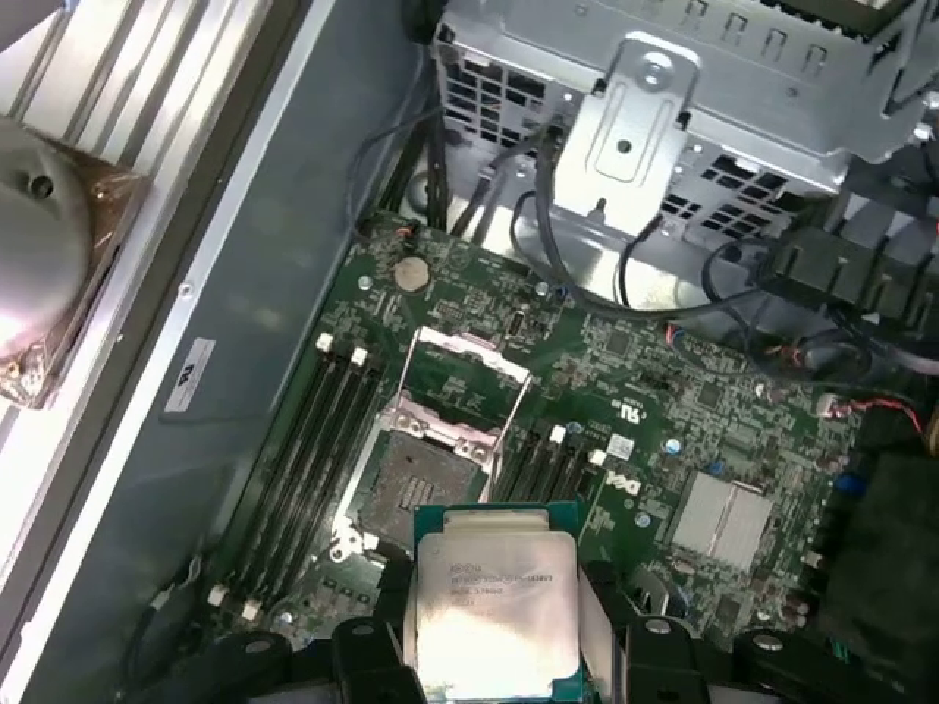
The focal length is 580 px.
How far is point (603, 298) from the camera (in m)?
0.33
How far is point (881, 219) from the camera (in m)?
0.25
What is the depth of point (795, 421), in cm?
32.4
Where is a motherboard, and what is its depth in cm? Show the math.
Pixel: (455, 382)
Opposite edges: (283, 403), (806, 618)
Size in pixels = sqrt((806 - 283)^2 + (618 - 403)^2) = 565 px
Actual size ≈ 30.8 cm
Depth = focal length * actual size / size in pixels = 580 * 30.8 / 565 = 31.6 cm
